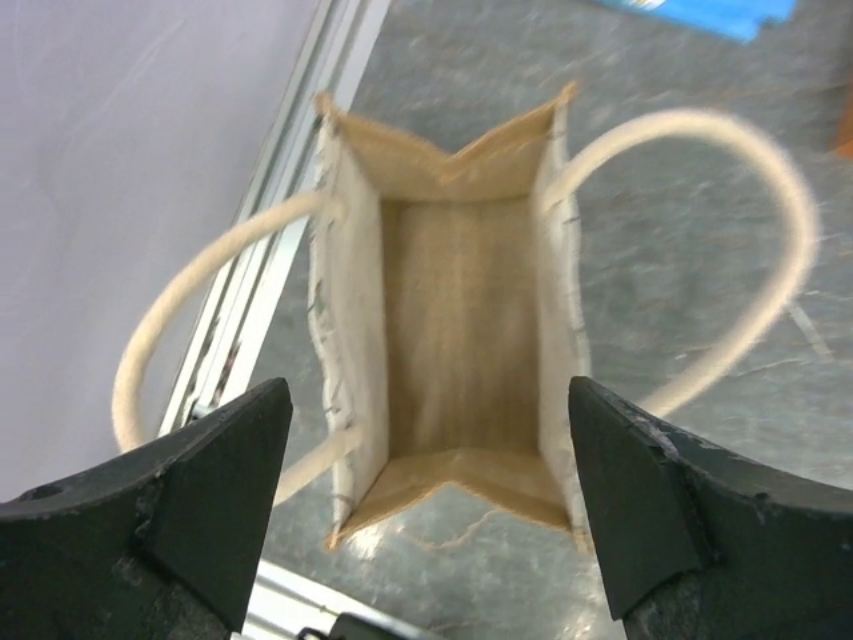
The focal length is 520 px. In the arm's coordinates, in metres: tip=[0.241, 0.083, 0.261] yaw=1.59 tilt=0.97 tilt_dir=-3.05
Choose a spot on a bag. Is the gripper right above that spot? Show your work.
Bag: pixel (460, 322)
Spot straight below the gripper: (462, 372)
Error right in the picture ≈ -0.001 m
Error up in the picture ≈ 0.039 m
Picture right, in the arm's axes = (cos(yaw), sin(yaw)) = (cos(1.59), sin(1.59)) = (-0.019, 1.000)
Picture up, in the arm's axes = (-sin(yaw), cos(yaw)) = (-1.000, -0.019)
Move = error right × picture right + error up × picture up = -0.001 × (-0.019, 1.000) + 0.039 × (-1.000, -0.019) = (-0.039, -0.002) m
Target = tip + move = (0.241, 0.083) + (-0.039, -0.002) = (0.202, 0.081) m
Distance to move = √((-0.039)² + (-0.002)²) = 0.039 m
Lined up (within 0.02 m)? 0.039 ≥ 0.02, so no
